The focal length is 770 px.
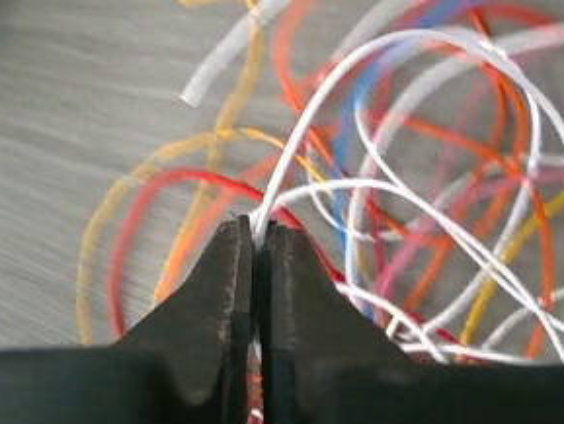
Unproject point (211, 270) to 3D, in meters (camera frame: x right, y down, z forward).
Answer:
(-0.011, 0.009, 0.116)

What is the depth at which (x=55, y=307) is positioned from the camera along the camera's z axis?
34.6 cm

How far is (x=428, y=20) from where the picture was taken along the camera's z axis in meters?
0.222

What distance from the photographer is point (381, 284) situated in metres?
0.239

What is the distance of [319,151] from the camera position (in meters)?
0.250

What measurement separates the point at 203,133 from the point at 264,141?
0.029 metres

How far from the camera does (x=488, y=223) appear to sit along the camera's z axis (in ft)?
0.716

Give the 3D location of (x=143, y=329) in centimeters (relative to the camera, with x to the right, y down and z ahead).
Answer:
(-1.7, 1.4, 9.5)

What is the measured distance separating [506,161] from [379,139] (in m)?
0.040

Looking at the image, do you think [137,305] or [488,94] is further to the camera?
[137,305]

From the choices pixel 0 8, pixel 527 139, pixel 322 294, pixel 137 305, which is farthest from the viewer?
pixel 0 8

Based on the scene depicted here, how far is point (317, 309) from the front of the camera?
0.099 meters

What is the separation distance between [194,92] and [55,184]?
92 millimetres

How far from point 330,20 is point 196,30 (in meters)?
0.059

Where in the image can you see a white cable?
(311, 114)

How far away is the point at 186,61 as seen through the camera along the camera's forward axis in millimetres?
284

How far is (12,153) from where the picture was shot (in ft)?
1.156

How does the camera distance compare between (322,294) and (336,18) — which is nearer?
(322,294)
